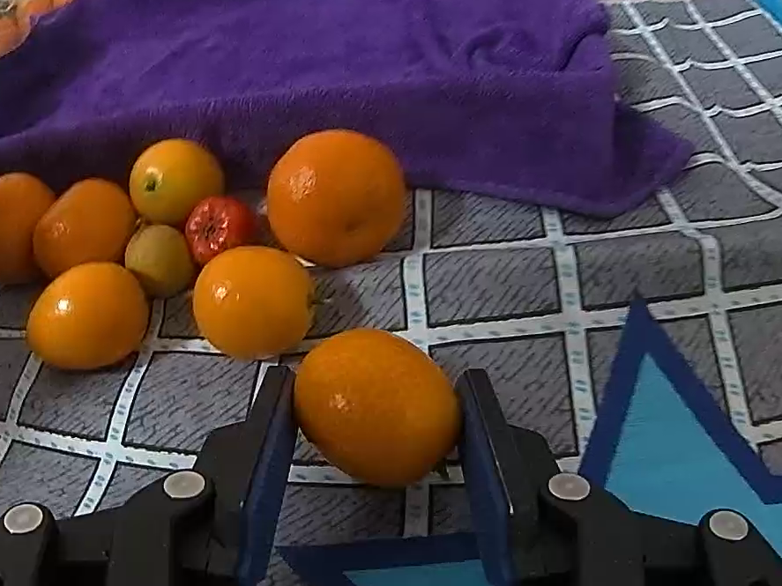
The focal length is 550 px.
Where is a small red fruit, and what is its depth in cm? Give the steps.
Position in the image: (219, 227)
Opposite edges: (185, 240), (254, 213)
Apparent size = √((254 - 185)² + (240 - 213)²) = 74 px
Real size ≈ 2.4 cm
Distance from the camera = focal length × real size / apparent size = 550 × 2.4 / 74 = 17.8 cm
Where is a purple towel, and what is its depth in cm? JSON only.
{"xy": [331, 60], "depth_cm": 25.8}
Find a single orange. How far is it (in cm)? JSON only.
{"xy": [376, 408], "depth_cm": 9.8}
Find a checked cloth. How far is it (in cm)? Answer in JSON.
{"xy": [763, 263], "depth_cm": 12.8}
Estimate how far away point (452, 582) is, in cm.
9.8
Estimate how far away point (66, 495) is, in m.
0.12
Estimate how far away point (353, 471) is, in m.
0.10
